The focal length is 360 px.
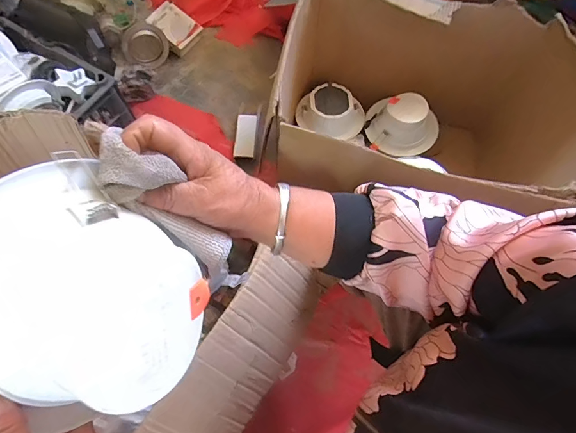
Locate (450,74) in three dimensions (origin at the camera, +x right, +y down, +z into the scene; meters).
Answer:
(0.430, -0.374, 0.944)

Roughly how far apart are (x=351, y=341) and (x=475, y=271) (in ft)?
1.862

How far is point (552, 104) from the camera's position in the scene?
75.1 centimetres

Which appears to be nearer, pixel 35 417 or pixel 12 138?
pixel 35 417

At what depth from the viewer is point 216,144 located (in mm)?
999

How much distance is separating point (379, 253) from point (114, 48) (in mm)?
1089

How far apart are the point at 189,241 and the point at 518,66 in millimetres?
862

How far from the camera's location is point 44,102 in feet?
2.153

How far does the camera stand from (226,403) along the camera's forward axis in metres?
0.467

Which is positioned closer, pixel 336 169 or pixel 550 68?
pixel 336 169

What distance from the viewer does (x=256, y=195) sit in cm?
28.3

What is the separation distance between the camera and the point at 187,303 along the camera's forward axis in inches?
9.28

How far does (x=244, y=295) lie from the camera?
47.2 centimetres

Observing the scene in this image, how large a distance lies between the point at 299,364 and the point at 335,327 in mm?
112

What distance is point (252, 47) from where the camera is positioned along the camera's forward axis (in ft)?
3.742

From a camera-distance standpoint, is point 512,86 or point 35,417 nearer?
point 35,417

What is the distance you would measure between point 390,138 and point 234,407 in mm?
715

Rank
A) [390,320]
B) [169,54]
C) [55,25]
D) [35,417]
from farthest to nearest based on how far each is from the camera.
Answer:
1. [169,54]
2. [55,25]
3. [390,320]
4. [35,417]

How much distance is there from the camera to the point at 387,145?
0.929 meters

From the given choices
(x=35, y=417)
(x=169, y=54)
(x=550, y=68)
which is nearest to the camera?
(x=35, y=417)

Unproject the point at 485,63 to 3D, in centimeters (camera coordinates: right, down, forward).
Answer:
(47.1, -36.6, 85.4)

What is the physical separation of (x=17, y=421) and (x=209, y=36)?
46.47 inches

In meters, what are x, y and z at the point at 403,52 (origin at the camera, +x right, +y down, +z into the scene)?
(0.307, -0.435, 0.951)
